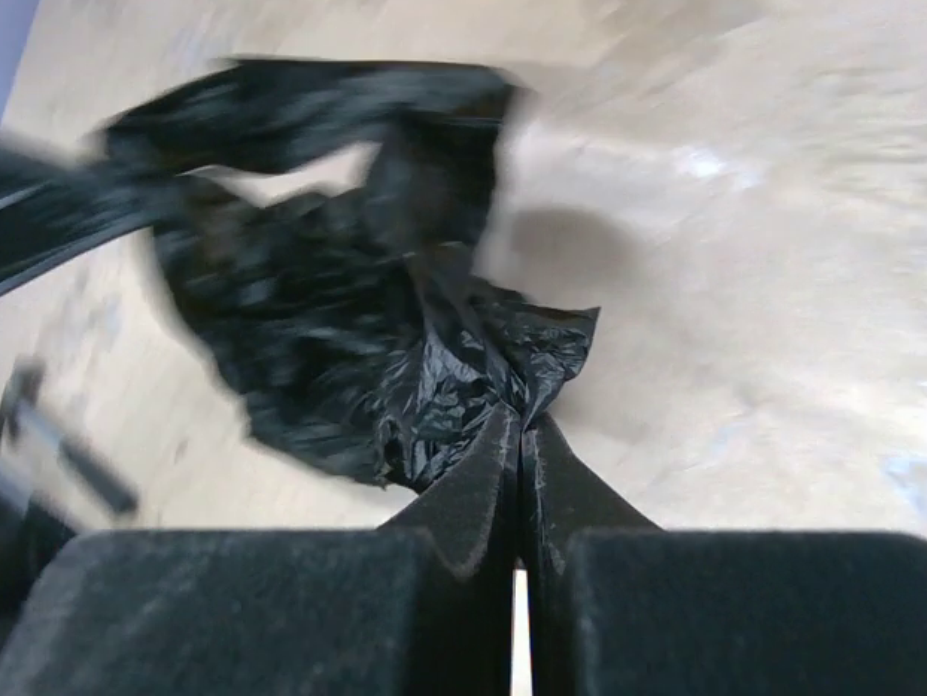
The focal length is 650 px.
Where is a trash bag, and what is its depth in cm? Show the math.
Pixel: (373, 346)
Endpoints: (198, 336), (491, 200)
Size in pixels = √((491 − 198)² + (336 − 200)²) = 323 px
Physical size ≈ 12.7 cm
Distance = focal length × physical size ÷ size in pixels = 650 × 12.7 ÷ 323 = 25.6 cm
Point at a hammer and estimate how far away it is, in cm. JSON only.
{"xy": [21, 413], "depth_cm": 49.9}
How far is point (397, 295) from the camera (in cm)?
25.1
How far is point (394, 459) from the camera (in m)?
0.216
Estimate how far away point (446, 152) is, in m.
0.261
